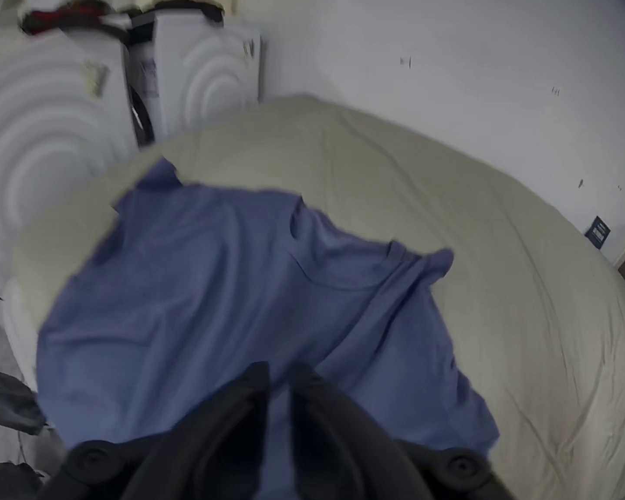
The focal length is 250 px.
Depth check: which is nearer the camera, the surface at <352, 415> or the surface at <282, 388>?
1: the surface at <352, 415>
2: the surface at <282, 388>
1
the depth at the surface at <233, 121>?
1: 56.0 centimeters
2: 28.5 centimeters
1
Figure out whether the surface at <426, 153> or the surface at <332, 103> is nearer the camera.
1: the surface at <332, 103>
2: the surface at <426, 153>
2
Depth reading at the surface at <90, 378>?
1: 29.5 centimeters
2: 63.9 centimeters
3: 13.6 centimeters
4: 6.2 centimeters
3
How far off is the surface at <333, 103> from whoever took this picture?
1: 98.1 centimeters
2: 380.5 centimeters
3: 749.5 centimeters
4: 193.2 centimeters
1
